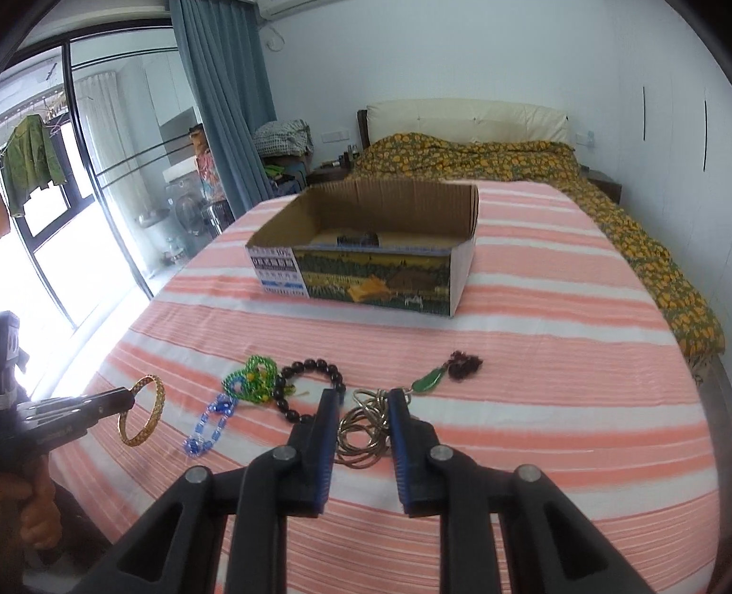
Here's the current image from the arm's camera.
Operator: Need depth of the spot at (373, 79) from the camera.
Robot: 195 cm.
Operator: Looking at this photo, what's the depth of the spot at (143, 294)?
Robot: 144 cm.
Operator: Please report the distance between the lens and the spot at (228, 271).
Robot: 50 cm.
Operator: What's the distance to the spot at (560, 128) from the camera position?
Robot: 166 cm.
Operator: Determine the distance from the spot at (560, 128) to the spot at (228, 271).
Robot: 254 cm.
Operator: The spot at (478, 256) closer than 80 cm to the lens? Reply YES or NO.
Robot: YES.
